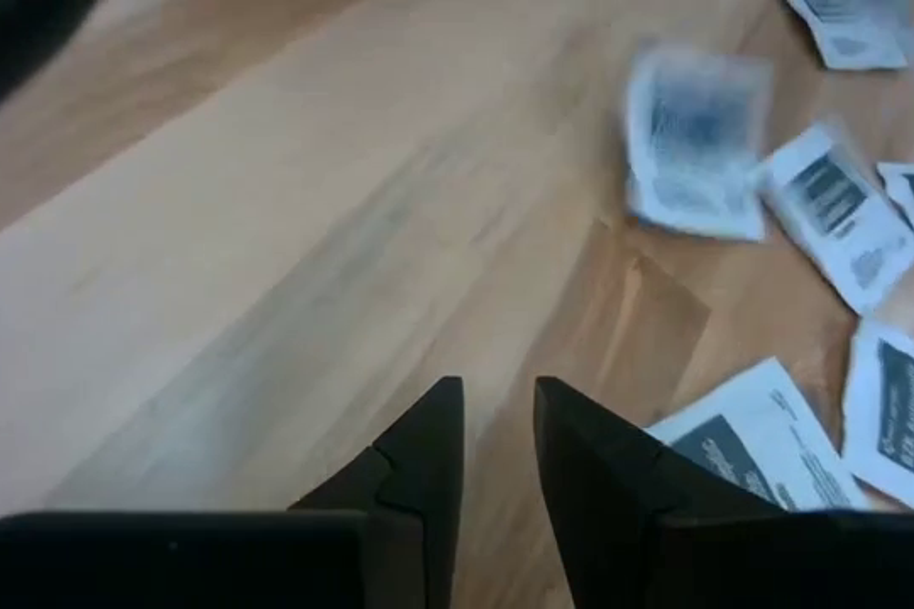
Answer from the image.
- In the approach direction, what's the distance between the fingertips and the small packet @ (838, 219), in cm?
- 8.1 centimeters.
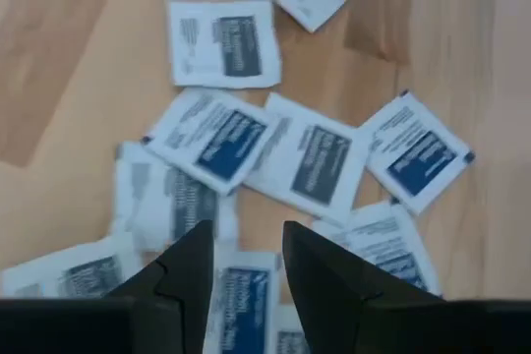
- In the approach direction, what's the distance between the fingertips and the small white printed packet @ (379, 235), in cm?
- 3.5 centimeters.
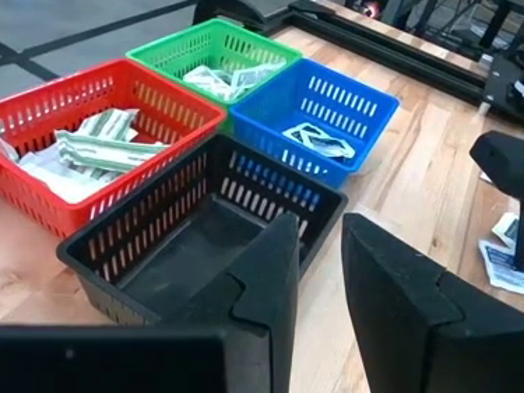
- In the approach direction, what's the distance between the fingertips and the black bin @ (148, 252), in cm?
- 16.1 centimeters.
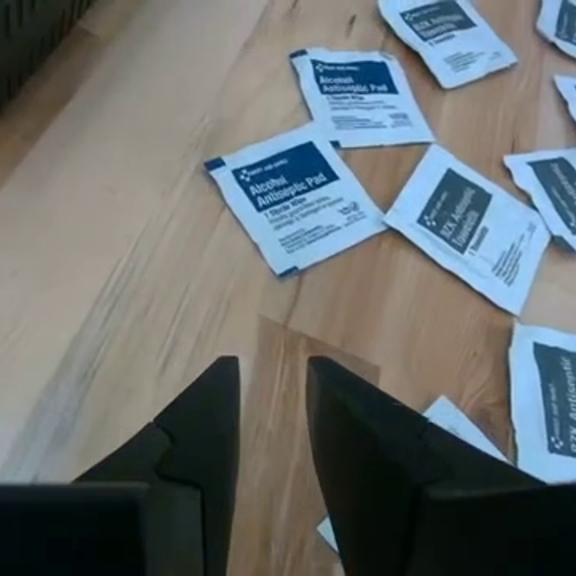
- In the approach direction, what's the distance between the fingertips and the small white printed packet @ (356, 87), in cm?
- 13.4 centimeters.
